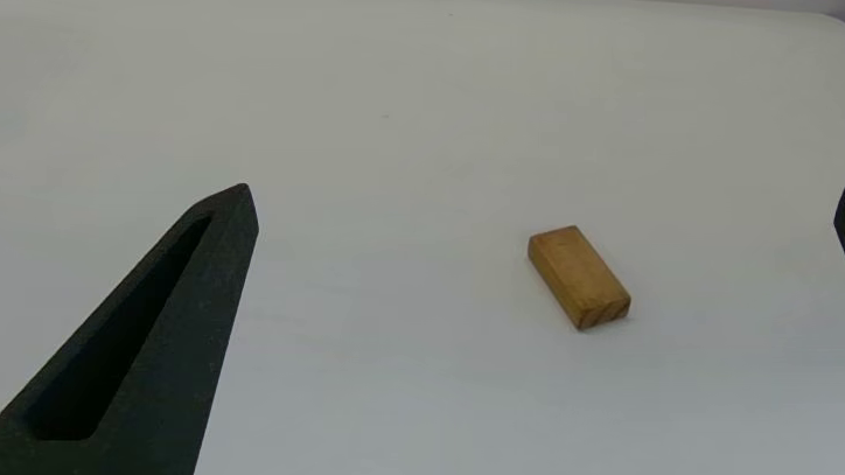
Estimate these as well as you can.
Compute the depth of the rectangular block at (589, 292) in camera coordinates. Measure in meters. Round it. 0.36
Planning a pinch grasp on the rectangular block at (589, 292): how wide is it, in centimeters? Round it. 3
